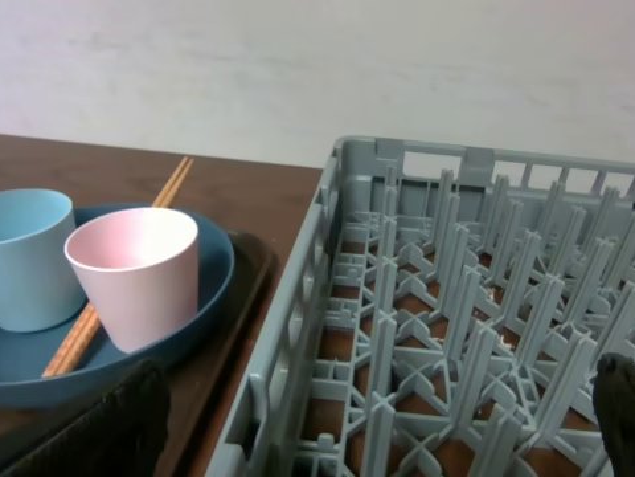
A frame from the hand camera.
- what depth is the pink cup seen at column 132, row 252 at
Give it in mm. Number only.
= 304
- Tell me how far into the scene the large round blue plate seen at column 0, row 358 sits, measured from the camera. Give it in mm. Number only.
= 286
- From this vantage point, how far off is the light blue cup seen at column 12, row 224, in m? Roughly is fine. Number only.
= 0.30
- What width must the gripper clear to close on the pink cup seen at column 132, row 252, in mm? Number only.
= 72
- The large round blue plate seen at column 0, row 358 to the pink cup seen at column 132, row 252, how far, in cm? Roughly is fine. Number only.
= 11
